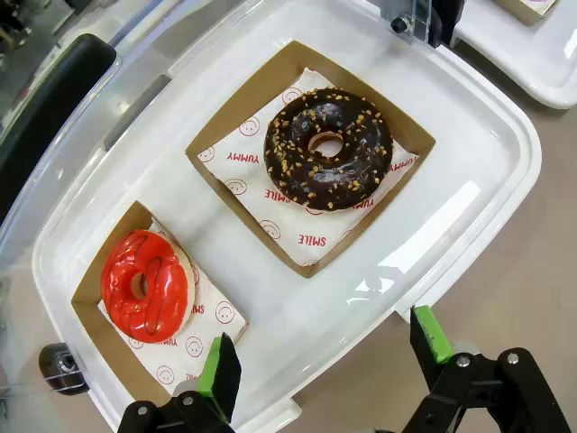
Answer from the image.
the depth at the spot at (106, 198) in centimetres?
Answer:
approximately 29.4 centimetres
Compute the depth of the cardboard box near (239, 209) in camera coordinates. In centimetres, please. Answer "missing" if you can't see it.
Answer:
approximately 25.1 centimetres
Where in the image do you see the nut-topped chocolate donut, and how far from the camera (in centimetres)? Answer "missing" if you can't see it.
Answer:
(326, 149), 24.0 centimetres
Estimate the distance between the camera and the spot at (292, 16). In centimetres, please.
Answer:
approximately 27.7 centimetres
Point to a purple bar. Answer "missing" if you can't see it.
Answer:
missing
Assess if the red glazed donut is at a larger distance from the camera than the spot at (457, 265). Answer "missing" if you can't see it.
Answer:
yes
